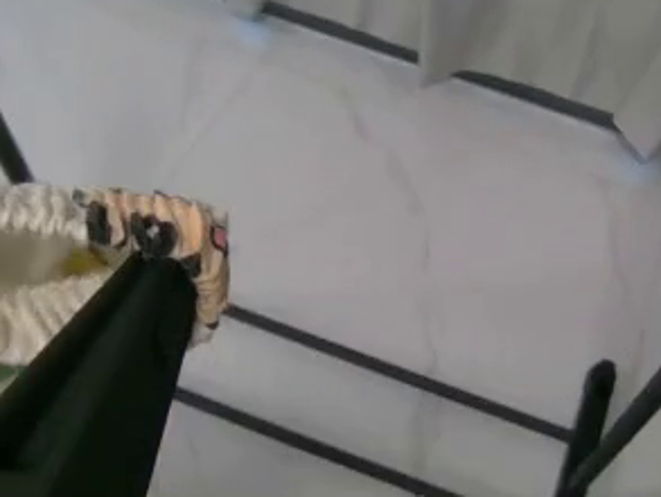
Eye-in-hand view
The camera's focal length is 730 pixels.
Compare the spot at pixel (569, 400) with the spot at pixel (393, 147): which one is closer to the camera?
The spot at pixel (569, 400)
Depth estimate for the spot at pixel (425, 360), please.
106.0 cm
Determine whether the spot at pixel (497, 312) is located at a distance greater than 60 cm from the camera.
Yes
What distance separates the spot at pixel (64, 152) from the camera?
128.2 cm
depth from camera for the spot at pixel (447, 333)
108.8 cm
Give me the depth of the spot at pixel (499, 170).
126.5 cm
